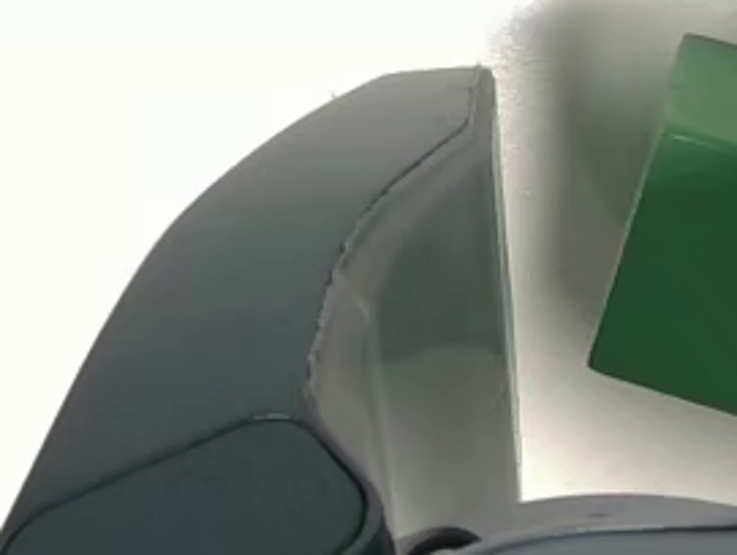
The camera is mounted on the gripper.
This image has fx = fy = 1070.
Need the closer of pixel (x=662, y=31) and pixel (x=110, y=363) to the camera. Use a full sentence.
Of pixel (x=662, y=31) and pixel (x=110, y=363), the lower depth value goes to pixel (x=110, y=363).
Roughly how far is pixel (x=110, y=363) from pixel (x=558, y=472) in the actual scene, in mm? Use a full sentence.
As the crow flies, pixel (x=110, y=363) to pixel (x=558, y=472) is 142 millimetres.
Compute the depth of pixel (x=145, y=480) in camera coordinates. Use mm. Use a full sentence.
From the viewpoint of this photo, pixel (x=145, y=480) is 76 millimetres away.
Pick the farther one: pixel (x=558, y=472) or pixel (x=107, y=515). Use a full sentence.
From the camera's viewpoint, the farther of pixel (x=558, y=472) and pixel (x=107, y=515) is pixel (x=558, y=472).
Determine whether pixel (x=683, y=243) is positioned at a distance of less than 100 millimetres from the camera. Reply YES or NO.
NO.
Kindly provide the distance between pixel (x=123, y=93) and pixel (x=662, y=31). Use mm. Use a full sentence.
From pixel (x=123, y=93) to pixel (x=662, y=31) it is 100 millimetres.
